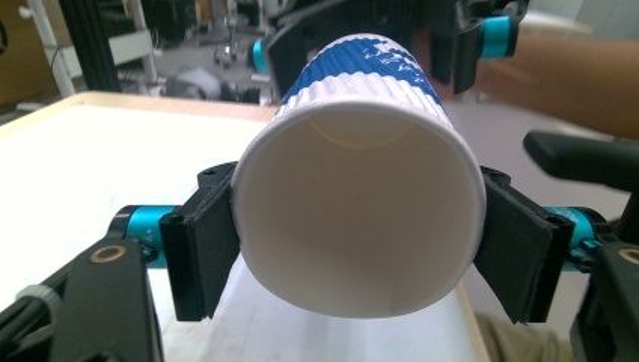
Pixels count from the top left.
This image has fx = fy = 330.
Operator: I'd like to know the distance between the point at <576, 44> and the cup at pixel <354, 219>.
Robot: roughly 29.6 centimeters
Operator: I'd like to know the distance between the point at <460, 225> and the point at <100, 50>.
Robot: roughly 139.4 centimeters
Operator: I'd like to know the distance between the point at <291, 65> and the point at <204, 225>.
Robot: roughly 12.3 centimeters
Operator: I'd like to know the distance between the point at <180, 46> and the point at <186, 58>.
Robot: roughly 40.8 centimeters
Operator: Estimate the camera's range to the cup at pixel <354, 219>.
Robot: roughly 8.7 centimeters
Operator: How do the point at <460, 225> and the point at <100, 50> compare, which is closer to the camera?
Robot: the point at <460, 225>
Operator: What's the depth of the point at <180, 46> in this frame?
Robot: roughly 337.5 centimeters
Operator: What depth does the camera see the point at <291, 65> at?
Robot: roughly 17.3 centimeters
